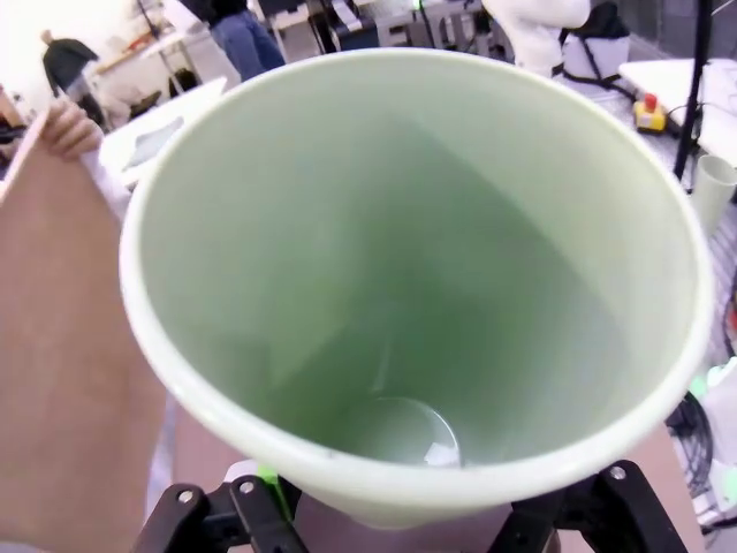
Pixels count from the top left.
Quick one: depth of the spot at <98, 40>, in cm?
about 288.8 centimetres
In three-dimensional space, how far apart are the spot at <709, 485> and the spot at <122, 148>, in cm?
about 173.9 centimetres
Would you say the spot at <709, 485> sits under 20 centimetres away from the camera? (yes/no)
no
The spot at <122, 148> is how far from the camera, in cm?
about 119.3 centimetres
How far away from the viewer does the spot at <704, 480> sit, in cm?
about 40.1 centimetres
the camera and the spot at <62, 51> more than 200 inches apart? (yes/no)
no
